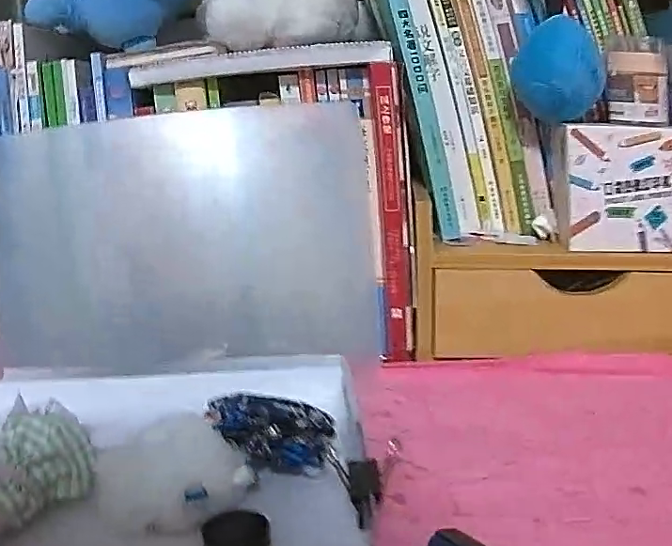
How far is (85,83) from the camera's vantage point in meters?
0.524

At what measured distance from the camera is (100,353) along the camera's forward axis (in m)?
0.494

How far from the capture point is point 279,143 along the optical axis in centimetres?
52.1

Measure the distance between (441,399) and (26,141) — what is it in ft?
1.201

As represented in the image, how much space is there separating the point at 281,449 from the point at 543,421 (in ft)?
0.615

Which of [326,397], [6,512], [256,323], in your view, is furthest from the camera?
[256,323]

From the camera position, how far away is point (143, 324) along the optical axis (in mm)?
500

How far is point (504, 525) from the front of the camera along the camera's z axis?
0.333 metres

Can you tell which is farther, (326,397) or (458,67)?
(458,67)

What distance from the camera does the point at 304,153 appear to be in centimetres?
52.1

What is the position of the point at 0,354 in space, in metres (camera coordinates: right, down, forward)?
(-0.251, 0.058, 0.482)

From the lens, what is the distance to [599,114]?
0.525 meters

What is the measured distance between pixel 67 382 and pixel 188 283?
4.53 inches

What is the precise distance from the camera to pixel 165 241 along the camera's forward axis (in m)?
0.508

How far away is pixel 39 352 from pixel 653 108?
0.508 m

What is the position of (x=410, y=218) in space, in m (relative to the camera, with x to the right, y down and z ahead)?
(0.056, -0.041, 0.526)

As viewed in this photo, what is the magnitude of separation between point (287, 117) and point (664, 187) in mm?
296

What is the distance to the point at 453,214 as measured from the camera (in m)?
0.558

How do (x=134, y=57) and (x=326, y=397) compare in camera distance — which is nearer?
(x=326, y=397)

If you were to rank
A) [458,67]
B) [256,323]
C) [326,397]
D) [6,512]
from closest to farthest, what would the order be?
[6,512], [326,397], [256,323], [458,67]

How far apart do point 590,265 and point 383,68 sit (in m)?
0.211

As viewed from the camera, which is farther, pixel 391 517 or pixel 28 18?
pixel 28 18

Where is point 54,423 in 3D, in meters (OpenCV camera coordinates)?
(-0.156, 0.082, 0.360)
